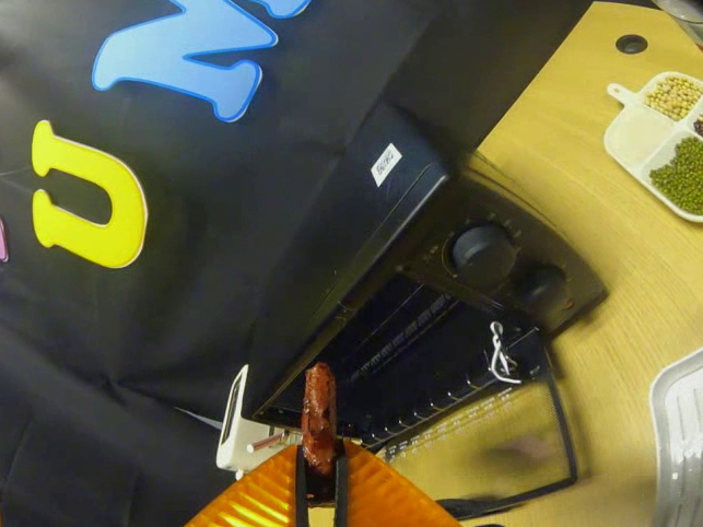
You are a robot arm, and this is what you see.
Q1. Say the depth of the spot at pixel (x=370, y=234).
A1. 0.22 metres

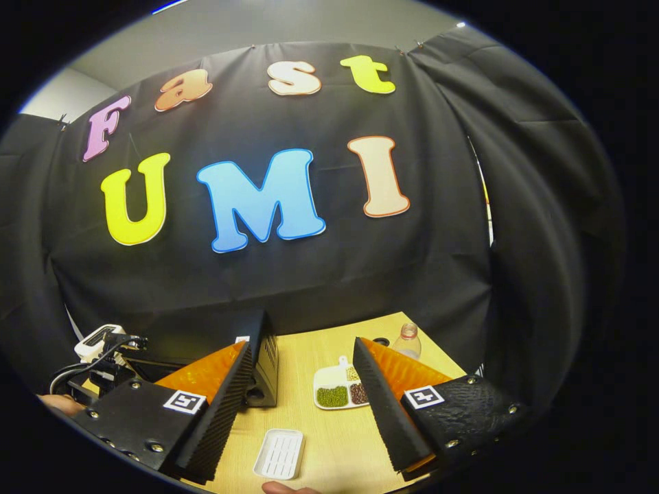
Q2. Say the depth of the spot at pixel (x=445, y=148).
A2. 0.67 metres

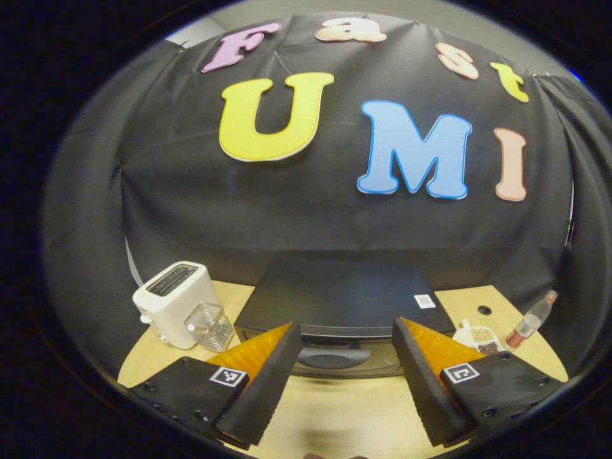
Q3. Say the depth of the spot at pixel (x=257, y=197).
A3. 0.55 metres

